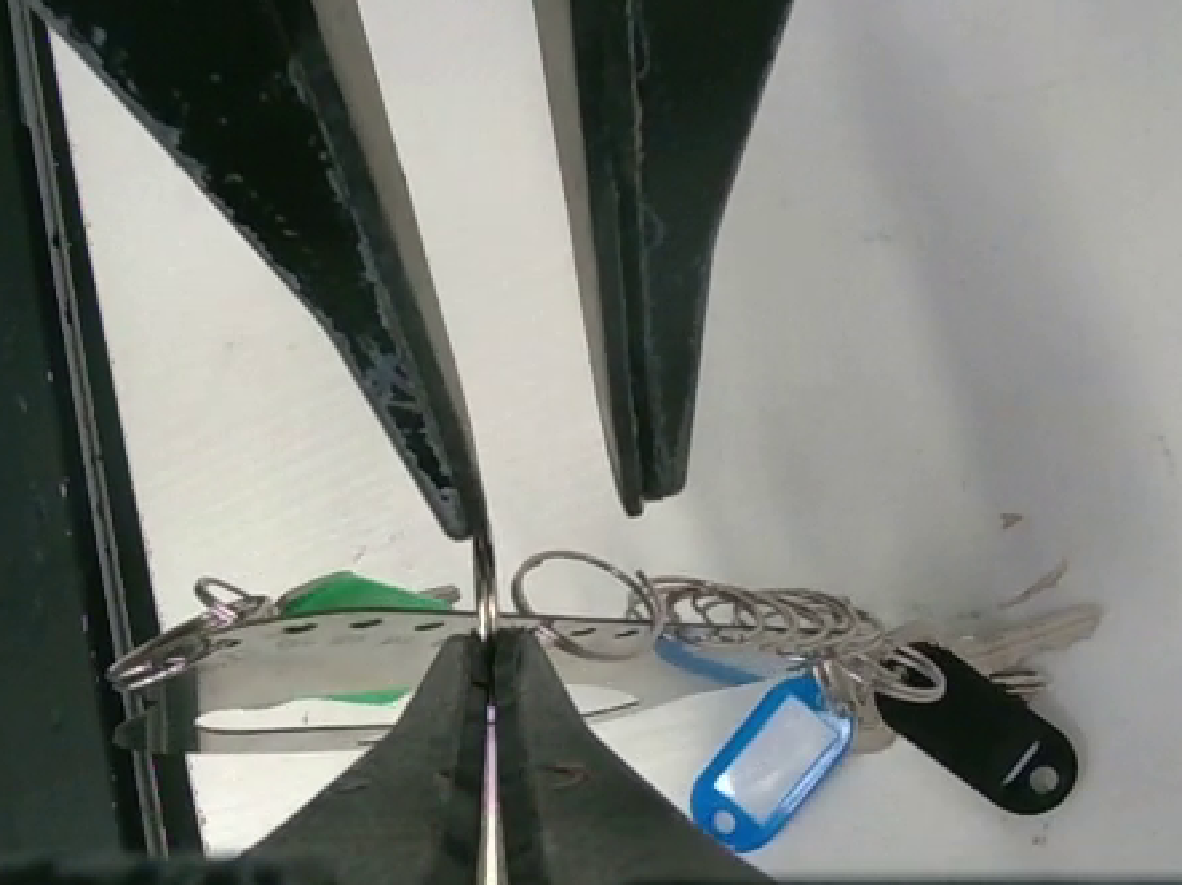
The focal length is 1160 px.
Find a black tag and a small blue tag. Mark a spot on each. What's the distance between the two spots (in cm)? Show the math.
Black tag: pixel (977, 728), depth: about 25.7 cm
Small blue tag: pixel (779, 755), depth: about 27.8 cm
Gap across the image: about 4.1 cm
Depth gap = 27.8 - 25.7 = 2.1 cm
Distance = sqrt(gap across the image^2 + depth gap^2) = sqrt(4.1^2 + 2.1^2) = 4.6 cm
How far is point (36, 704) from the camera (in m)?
0.361
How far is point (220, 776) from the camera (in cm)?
33.3
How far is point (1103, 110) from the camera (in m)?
0.275
